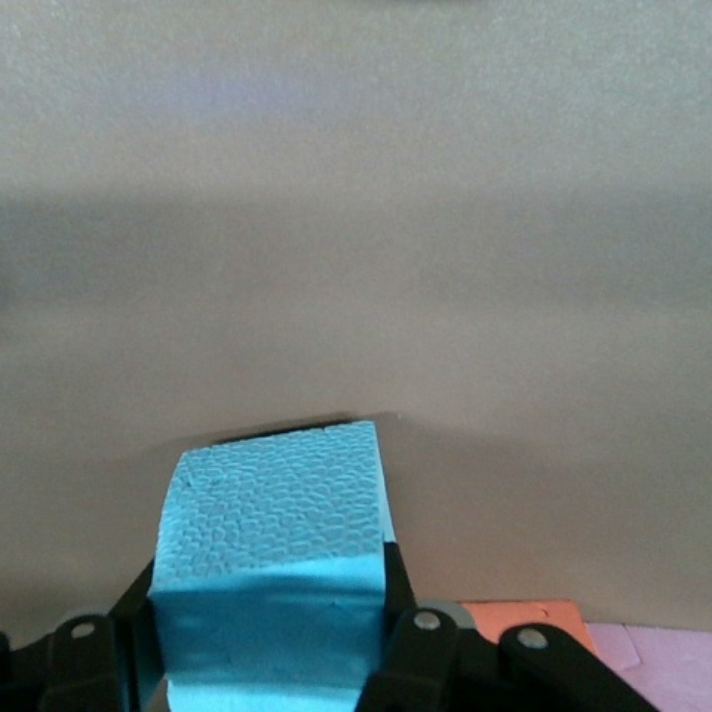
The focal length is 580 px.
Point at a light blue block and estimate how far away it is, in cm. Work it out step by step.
Location: (269, 594)
Edge pixels: (155, 566), (383, 566)
Apparent size = 383 - 155 = 228 px
Real size ~ 5.1 cm
Distance = focal length * real size / apparent size = 580 * 5.1 / 228 = 13.0 cm
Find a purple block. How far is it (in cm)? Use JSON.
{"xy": [687, 671], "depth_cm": 19.5}
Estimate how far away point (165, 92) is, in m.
0.151
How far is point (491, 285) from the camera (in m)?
0.166
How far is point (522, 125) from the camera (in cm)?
15.0
